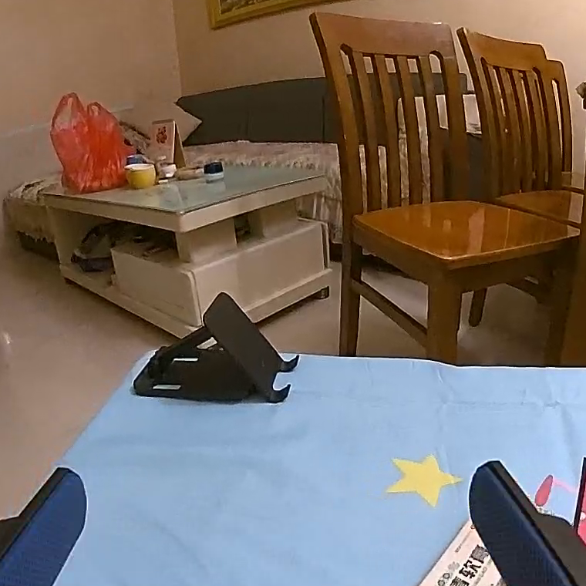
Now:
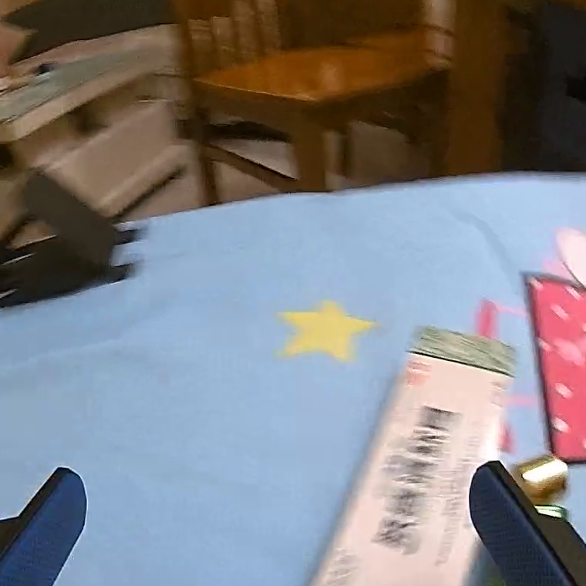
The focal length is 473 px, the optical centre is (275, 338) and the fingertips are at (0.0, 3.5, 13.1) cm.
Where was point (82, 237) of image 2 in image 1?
[248, 358]
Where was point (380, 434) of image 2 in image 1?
[443, 560]
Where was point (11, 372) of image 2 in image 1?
[169, 452]
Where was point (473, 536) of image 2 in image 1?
out of view
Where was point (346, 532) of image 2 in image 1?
out of view
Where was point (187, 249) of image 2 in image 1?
[331, 390]
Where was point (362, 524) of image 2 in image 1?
out of view
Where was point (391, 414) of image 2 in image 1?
[454, 548]
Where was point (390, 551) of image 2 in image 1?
out of view
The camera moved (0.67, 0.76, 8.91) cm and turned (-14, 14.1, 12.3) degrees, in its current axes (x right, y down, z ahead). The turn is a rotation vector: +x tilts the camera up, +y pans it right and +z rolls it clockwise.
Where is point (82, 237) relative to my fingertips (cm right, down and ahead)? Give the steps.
Match in image 1: (248, 358)
Lens distortion: too large to triangulate
Depth: about 31.5 cm
Right of the camera: about -13.9 cm
Down from the camera: about -7.3 cm
Offset = (right, down, depth) - fingertips = (-13.9, -7.3, 31.5) - (0.0, 3.5, 13.1) = (-13.9, -10.8, 18.4) cm
Between the fingers? no
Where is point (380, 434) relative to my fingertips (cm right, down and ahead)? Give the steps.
Match in image 1: (443, 560)
Lens distortion: too large to triangulate
Depth: about 17.8 cm
Right of the camera: about 4.1 cm
Down from the camera: about 3.7 cm
Offset = (right, down, depth) - fingertips = (4.1, 3.7, 17.8) - (0.0, 3.5, 13.1) = (4.1, 0.2, 4.7) cm
Between the fingers? no
